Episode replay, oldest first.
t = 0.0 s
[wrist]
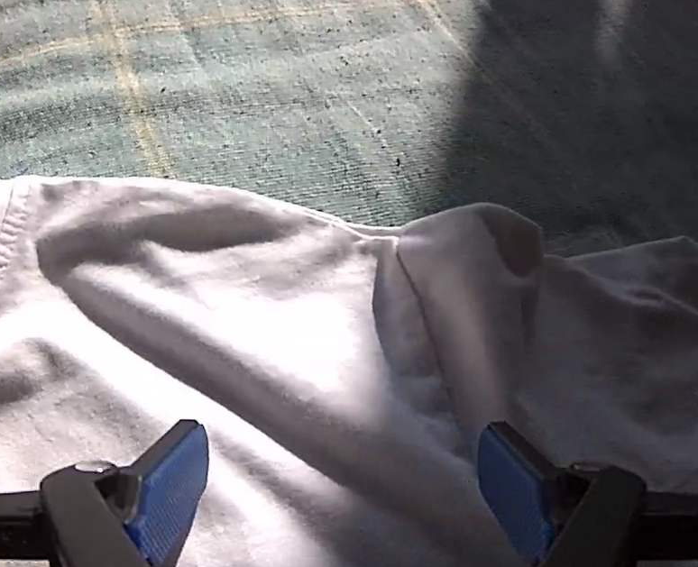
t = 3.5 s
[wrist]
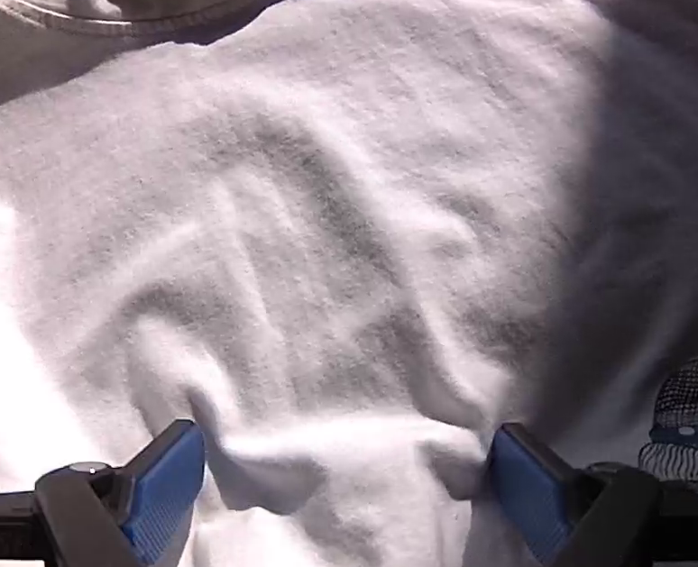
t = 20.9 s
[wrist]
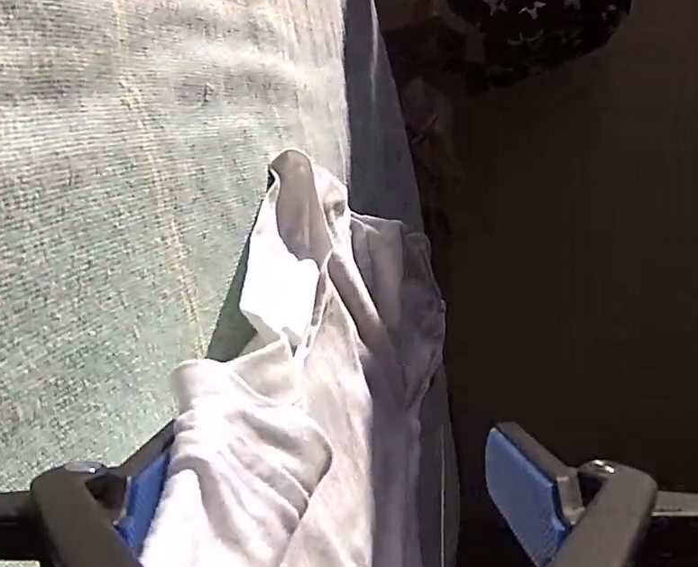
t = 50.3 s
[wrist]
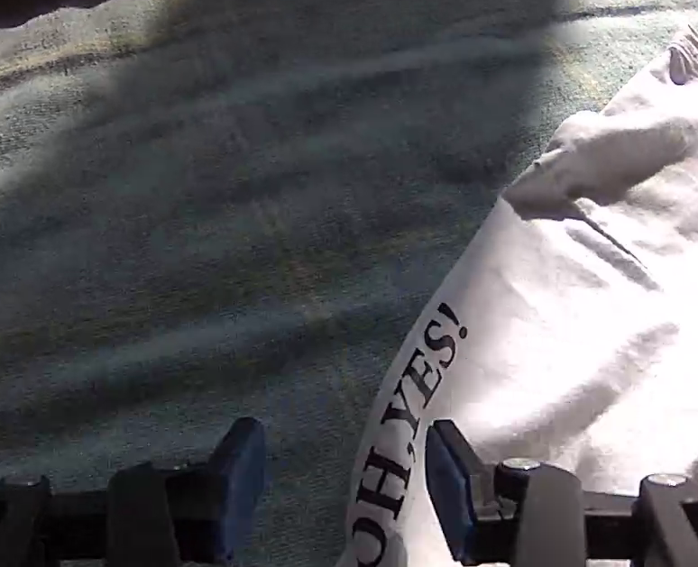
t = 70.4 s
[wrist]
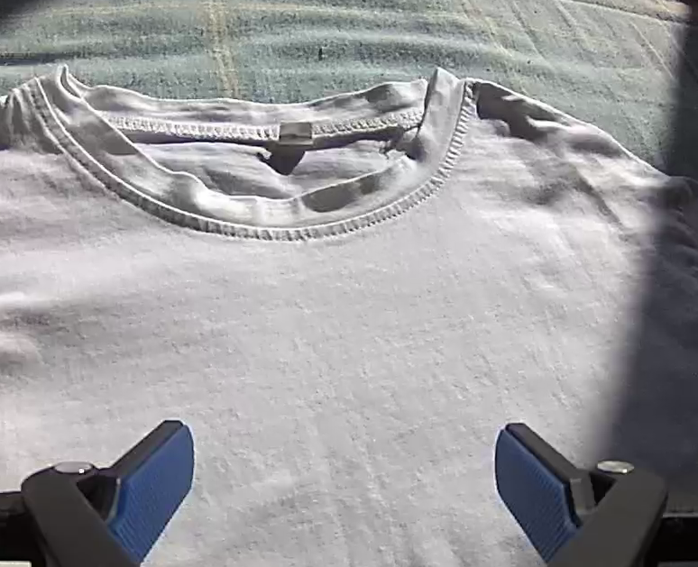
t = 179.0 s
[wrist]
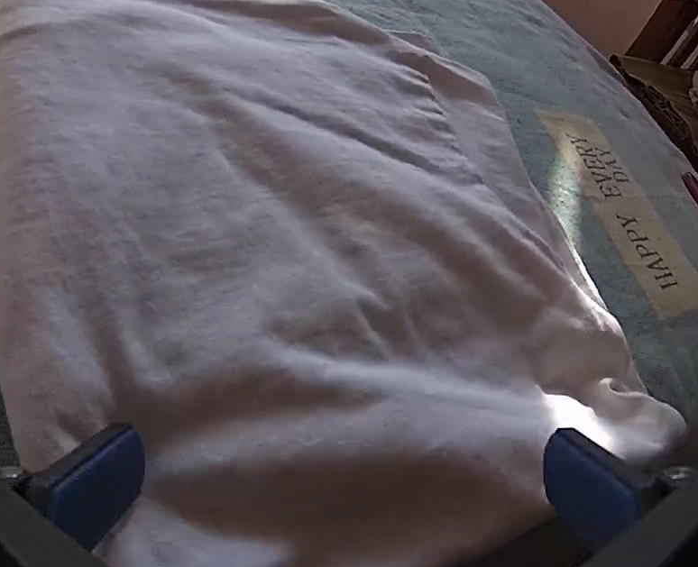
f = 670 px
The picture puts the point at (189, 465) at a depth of 156 millimetres.
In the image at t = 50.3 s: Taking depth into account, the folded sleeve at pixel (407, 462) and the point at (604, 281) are 100 millimetres apart.
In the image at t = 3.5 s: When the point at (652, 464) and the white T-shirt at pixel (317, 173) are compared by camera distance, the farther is the white T-shirt at pixel (317, 173).
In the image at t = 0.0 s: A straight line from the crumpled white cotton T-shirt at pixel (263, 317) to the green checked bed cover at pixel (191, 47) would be 129 millimetres long.
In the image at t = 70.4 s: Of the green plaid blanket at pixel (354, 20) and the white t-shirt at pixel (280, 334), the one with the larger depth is the green plaid blanket.
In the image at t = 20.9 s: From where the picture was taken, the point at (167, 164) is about 211 millimetres away.
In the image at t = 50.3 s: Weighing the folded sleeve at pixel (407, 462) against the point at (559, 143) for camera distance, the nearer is the folded sleeve at pixel (407, 462).
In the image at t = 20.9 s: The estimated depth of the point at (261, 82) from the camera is 297 millimetres.
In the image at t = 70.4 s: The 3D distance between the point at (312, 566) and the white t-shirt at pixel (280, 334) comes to 80 millimetres.
